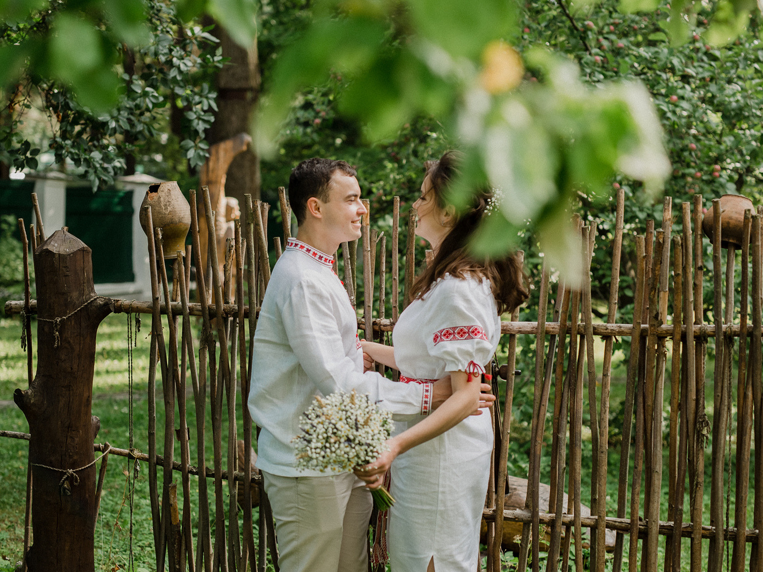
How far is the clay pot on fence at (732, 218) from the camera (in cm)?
285.7
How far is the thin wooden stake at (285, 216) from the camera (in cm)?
291.0
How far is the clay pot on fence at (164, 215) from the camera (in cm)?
315.8
